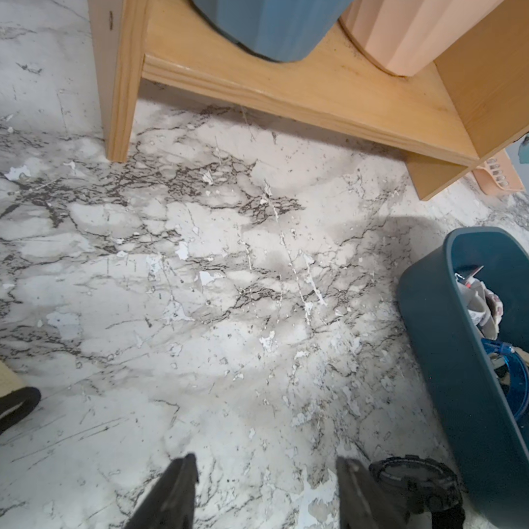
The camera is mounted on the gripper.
(1) How much reach is still needed along the approach axis to get level with the storage box at pixel column 445, row 313?
Solution: 16.2 centimetres
(2) Side offset from my fingertips to the storage box at pixel column 445, row 313?
Solution: right: 14.4 centimetres
(3) how far sideways is the watch at pixel column 418, row 483 from the tool tip
Solution: right: 9.4 centimetres
(4) Along the line the hand is pointing, how far ahead of the fingertips does the watch at pixel column 418, row 483 lie?
Solution: 6.7 centimetres
